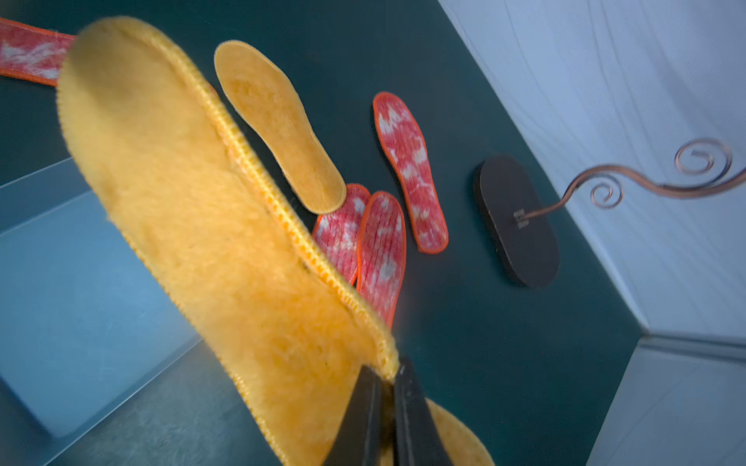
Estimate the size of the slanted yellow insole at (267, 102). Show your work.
Real size ~ 24.9 cm
Edges: (225, 42), (341, 205)
Size in pixels = sqrt((341 - 225)**2 + (205 - 42)**2) = 200 px
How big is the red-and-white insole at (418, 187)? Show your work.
Real size ~ 25.0 cm
Edges: (385, 92), (441, 251)
Size in pixels = sqrt((441 - 385)**2 + (251 - 92)**2) = 169 px
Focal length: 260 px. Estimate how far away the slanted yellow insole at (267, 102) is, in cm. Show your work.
Distance = focal length * real size / size in pixels = 260 * 24.9 / 200 = 32.4 cm
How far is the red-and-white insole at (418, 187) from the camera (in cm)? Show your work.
Distance = focal length * real size / size in pixels = 260 * 25.0 / 169 = 38.5 cm
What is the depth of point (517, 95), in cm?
51.3
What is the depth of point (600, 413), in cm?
45.3
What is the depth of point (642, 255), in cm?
47.8
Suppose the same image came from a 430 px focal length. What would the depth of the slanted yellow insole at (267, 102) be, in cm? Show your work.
Distance = focal length * real size / size in pixels = 430 * 24.9 / 200 = 53.5 cm
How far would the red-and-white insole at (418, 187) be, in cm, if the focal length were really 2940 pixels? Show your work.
Distance = focal length * real size / size in pixels = 2940 * 25.0 / 169 = 434.9 cm
